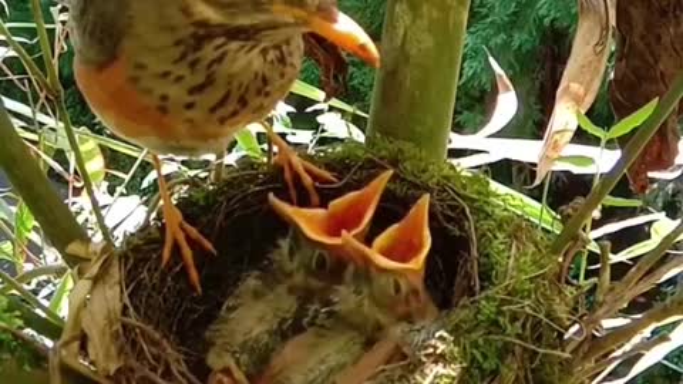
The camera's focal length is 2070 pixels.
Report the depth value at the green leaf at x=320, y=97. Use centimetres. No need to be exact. Roughly 74 cm.
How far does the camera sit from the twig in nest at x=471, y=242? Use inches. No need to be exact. 26 in or so.
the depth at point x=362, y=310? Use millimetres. I'd estimate 664 mm.
